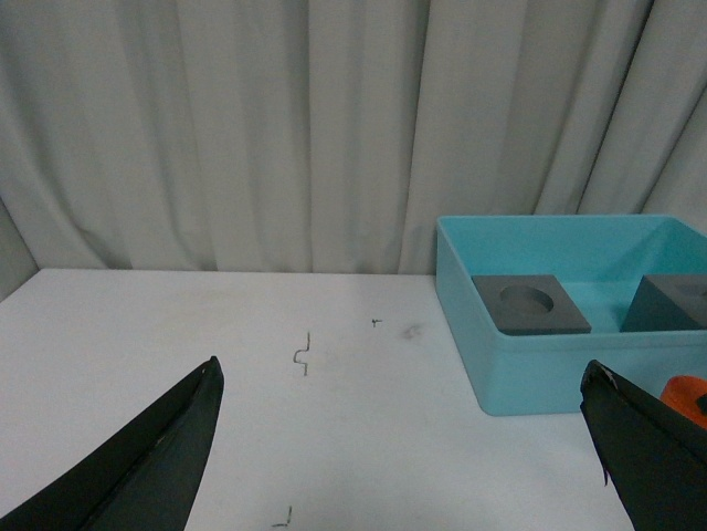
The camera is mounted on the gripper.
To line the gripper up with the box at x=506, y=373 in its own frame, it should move 5 in right and 8 in down.
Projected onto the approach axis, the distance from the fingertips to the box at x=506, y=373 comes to 8 in.
